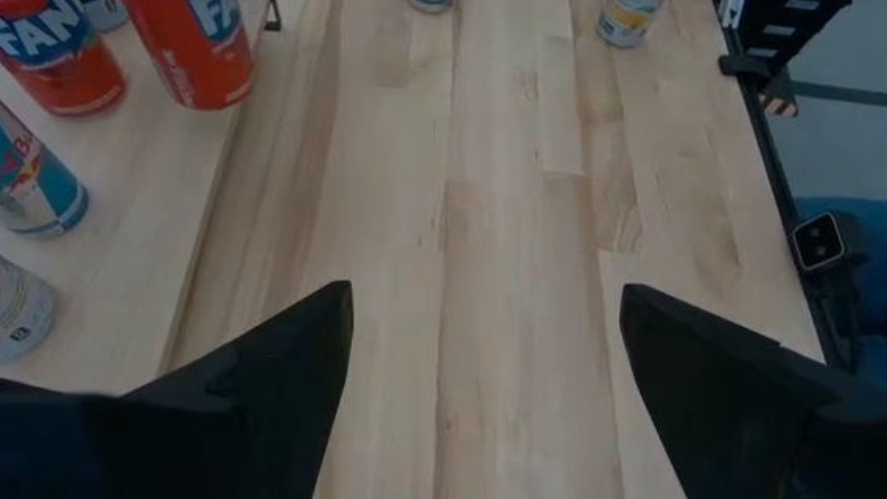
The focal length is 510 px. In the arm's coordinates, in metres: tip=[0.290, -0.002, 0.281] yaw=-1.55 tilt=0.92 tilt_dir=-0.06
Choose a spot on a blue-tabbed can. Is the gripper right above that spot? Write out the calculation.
Blue-tabbed can: pixel (13, 181)
Where the gripper would land: (428, 470)
Error right in the picture ≈ -0.258 m
Error up in the picture ≈ 0.138 m
Picture right, in the arm's axes = (cos(yaw), sin(yaw)) = (cos(-1.55), sin(-1.55)) = (0.021, -1.000)
Picture up, in the arm's axes = (-sin(yaw), cos(yaw)) = (1.000, 0.021)
Move = error right · picture right + error up · picture up = -0.258 · (0.021, -1.000) + 0.138 · (1.000, 0.021) = (0.133, 0.261) m
Goal = tip + move = (0.290, -0.002) + (0.133, 0.261) = (0.423, 0.259) m
Length of the move = √(0.133² + 0.261²) = 0.293 m
Lined up (within 0.02 m)? 0.293 ≥ 0.02, so no
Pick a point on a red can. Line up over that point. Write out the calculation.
Red can: pixel (17, 3)
Where the gripper would land: (428, 470)
Error right in the picture ≈ -0.271 m
Error up in the picture ≈ 0.240 m
Picture right, in the arm's axes = (cos(yaw), sin(yaw)) = (cos(-1.55), sin(-1.55)) = (0.021, -1.000)
Picture up, in the arm's axes = (-sin(yaw), cos(yaw)) = (1.000, 0.021)
Move = error right · picture right + error up · picture up = -0.271 · (0.021, -1.000) + 0.240 · (1.000, 0.021) = (0.234, 0.276) m
Goal = tip + move = (0.290, -0.002) + (0.234, 0.276) = (0.524, 0.274) m
Length of the move = √(0.234² + 0.276²) = 0.362 m
Lined up before the move (within 0.02 m)? 0.362 ≥ 0.02, so no
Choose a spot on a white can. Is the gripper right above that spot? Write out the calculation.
White can: pixel (3, 297)
Where the gripper would land: (428, 470)
Error right in the picture ≈ -0.248 m
Error up in the picture ≈ 0.073 m
Picture right, in the arm's axes = (cos(yaw), sin(yaw)) = (cos(-1.55), sin(-1.55)) = (0.021, -1.000)
Picture up, in the arm's axes = (-sin(yaw), cos(yaw)) = (1.000, 0.021)
Move = error right · picture right + error up · picture up = -0.248 · (0.021, -1.000) + 0.073 · (1.000, 0.021) = (0.068, 0.250) m
Goal = tip + move = (0.290, -0.002) + (0.068, 0.250) = (0.358, 0.248) m
Length of the move = √(0.068² + 0.250²) = 0.259 m
Lined up (within 0.02 m)? 0.259 ≥ 0.02, so no
